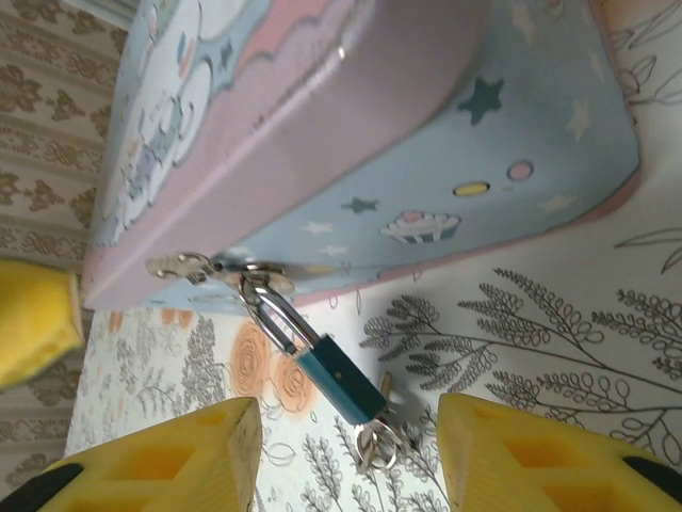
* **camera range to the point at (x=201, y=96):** 7.5 centimeters
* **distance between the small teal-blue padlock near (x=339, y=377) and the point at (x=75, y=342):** 12.6 centimeters
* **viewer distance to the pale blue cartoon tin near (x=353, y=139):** 5.5 centimeters
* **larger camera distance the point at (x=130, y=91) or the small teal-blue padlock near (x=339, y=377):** The point at (x=130, y=91)
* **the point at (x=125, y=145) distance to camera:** 13.2 centimeters
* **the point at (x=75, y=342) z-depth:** 17.1 centimeters
